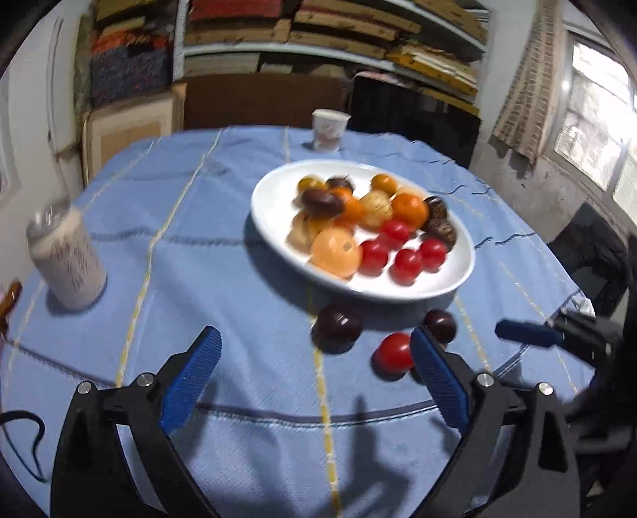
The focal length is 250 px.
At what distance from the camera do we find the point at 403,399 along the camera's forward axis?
15.0 cm

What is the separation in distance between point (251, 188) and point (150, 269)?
181mm

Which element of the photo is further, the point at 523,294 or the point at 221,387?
the point at 523,294

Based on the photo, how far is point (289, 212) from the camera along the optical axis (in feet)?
0.900

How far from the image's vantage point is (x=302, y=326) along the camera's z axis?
186mm

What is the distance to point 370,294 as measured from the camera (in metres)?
0.168

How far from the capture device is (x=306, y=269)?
6.95 inches

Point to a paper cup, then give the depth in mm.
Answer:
(329,129), 427 mm

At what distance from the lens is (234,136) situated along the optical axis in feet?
1.563

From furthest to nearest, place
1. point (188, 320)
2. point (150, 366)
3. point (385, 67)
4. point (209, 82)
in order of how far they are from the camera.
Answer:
point (385, 67), point (209, 82), point (188, 320), point (150, 366)

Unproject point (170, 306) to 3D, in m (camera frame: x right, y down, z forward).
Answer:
(-0.118, 0.036, 0.173)

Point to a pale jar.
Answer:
(68, 259)

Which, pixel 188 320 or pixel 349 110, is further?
pixel 349 110

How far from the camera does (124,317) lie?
158mm

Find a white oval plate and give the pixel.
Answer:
(378, 288)

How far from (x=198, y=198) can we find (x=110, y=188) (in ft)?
0.580

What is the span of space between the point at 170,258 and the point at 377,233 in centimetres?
22.1

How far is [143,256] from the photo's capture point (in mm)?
202

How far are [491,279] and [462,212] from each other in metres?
0.163

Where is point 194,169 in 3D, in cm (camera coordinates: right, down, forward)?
(-19.8, -15.3, 34.9)

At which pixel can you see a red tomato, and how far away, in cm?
(394, 353), 15.5 cm
